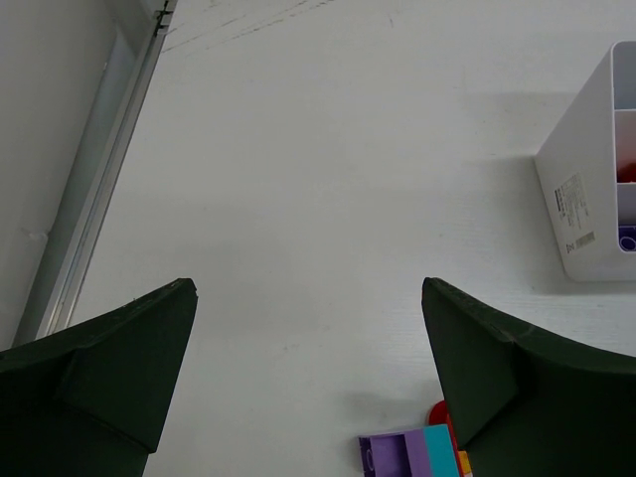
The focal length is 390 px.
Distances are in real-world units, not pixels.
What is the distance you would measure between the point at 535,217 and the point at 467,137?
4.35 inches

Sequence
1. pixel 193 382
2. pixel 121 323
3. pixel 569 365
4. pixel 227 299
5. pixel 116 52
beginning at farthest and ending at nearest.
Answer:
pixel 116 52
pixel 227 299
pixel 193 382
pixel 121 323
pixel 569 365

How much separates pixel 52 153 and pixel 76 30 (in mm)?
174

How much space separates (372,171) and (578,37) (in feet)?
1.072

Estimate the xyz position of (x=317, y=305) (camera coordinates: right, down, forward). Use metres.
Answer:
(-0.003, 0.055, 0.350)

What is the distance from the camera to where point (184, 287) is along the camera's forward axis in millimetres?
143

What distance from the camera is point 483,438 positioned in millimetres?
96

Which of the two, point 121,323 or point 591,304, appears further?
point 591,304

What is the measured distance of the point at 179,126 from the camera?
44.0 cm

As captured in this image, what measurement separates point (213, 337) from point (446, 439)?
0.669ft

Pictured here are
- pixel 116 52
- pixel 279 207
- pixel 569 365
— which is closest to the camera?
pixel 569 365

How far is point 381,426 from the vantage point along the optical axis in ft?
1.008

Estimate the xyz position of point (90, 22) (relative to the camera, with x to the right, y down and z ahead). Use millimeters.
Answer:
(-318, -306, 531)

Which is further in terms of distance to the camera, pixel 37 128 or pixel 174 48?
pixel 174 48

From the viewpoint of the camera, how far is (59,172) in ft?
1.536

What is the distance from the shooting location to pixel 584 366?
63mm

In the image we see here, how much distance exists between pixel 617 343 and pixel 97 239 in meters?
0.486

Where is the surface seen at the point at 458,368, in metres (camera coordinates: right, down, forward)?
(0.040, 0.036, 0.112)

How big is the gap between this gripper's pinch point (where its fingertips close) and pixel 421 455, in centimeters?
17.7

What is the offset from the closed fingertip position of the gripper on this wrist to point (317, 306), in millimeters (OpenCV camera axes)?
(3, 40, 200)

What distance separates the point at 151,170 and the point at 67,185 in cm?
15.2

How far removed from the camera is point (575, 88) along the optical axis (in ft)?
1.449

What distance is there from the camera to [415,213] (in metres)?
0.384

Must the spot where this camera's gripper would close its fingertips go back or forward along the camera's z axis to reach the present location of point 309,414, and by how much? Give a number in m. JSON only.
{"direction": "forward", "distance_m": 0.163}

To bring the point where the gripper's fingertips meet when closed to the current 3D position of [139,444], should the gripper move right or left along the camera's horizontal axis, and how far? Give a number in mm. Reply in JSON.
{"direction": "left", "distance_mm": 45}

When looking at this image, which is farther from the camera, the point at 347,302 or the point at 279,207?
the point at 279,207

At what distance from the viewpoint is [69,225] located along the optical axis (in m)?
0.456
